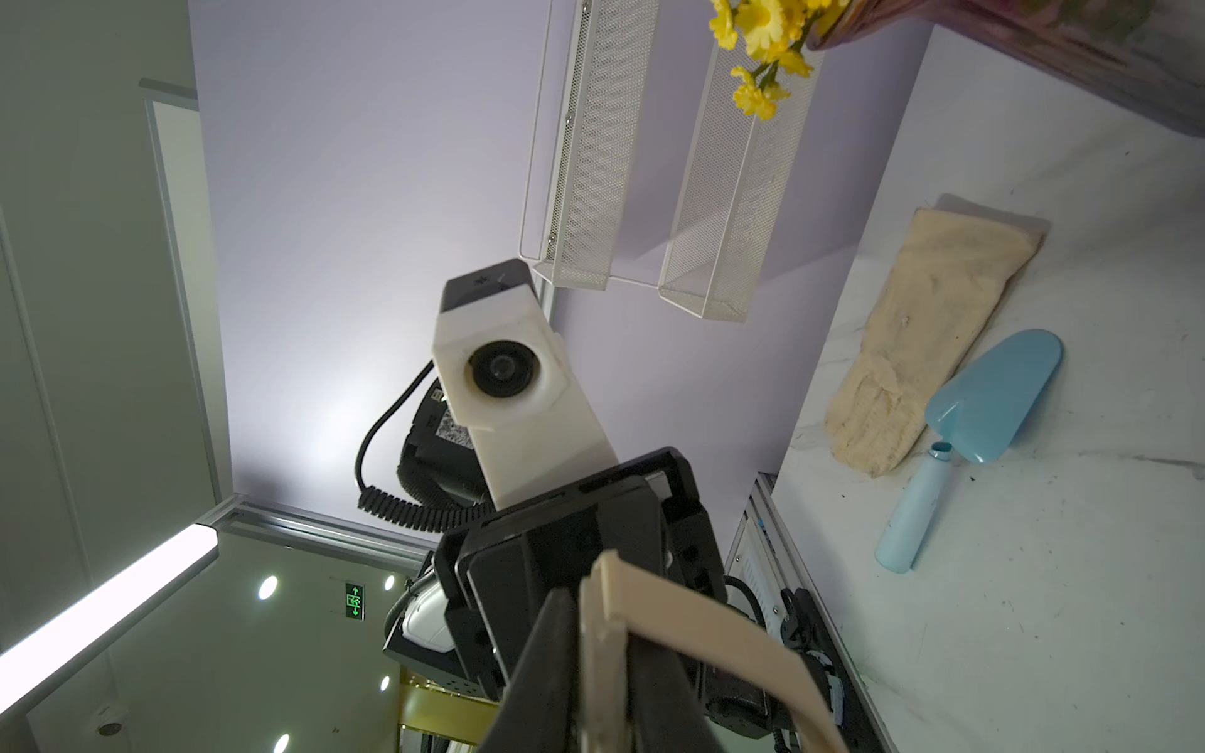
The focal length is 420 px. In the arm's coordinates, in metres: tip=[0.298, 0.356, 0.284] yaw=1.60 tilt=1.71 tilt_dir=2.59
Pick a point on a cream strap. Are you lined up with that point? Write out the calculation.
Cream strap: at (671, 615)
Spot straight below the gripper: (788, 664)
Gap right in the image ≈ 0.008 m, after correcting for the viewing angle (in raw pixels, the point is left of the landing spot)
Gap up in the image ≈ -0.018 m, after correcting for the viewing angle (in raw pixels, the point is above the landing spot)
Image right, in the arm's axes = (cos(yaw), sin(yaw)) = (cos(1.60), sin(1.60)) = (-0.029, 1.000)
Image up, in the arm's axes = (-sin(yaw), cos(yaw)) = (-1.000, -0.029)
Move = gap right × image right + gap up × image up = 0.008 × (-0.029, 1.000) + (-0.018) × (-1.000, -0.029) = (0.018, 0.009) m
New position = tip + move = (0.298, 0.356) + (0.018, 0.009) = (0.316, 0.365) m
Length of the move = √(0.018² + 0.009²) = 0.02012 m
Lined up (within 0.02 m)? 0.02012 ≥ 0.02, so no
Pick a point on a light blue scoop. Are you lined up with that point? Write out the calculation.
Light blue scoop: at (976, 411)
Spot straight below the gripper: (788, 664)
Gap right in the image ≈ 0.112 m
Gap up in the image ≈ 0.193 m
Image right, in the arm's axes = (cos(yaw), sin(yaw)) = (cos(1.60), sin(1.60)) = (-0.029, 1.000)
Image up, in the arm's axes = (-sin(yaw), cos(yaw)) = (-1.000, -0.029)
Move = gap right × image right + gap up × image up = 0.112 × (-0.029, 1.000) + 0.193 × (-1.000, -0.029) = (-0.196, 0.106) m
New position = tip + move = (0.298, 0.356) + (-0.196, 0.106) = (0.102, 0.462) m
Length of the move = √((-0.196)² + 0.106²) = 0.223 m
Lined up (within 0.02 m)? 0.223 ≥ 0.02, so no
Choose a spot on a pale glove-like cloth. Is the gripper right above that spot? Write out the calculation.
Pale glove-like cloth: at (960, 255)
Spot straight below the gripper: (788, 664)
Gap right in the image ≈ 0.241 m
Gap up in the image ≈ 0.238 m
Image right, in the arm's axes = (cos(yaw), sin(yaw)) = (cos(1.60), sin(1.60)) = (-0.029, 1.000)
Image up, in the arm's axes = (-sin(yaw), cos(yaw)) = (-1.000, -0.029)
Move = gap right × image right + gap up × image up = 0.241 × (-0.029, 1.000) + 0.238 × (-1.000, -0.029) = (-0.245, 0.234) m
New position = tip + move = (0.298, 0.356) + (-0.245, 0.234) = (0.053, 0.590) m
Length of the move = √((-0.245)² + 0.234²) = 0.339 m
Lined up (within 0.02 m)? 0.339 ≥ 0.02, so no
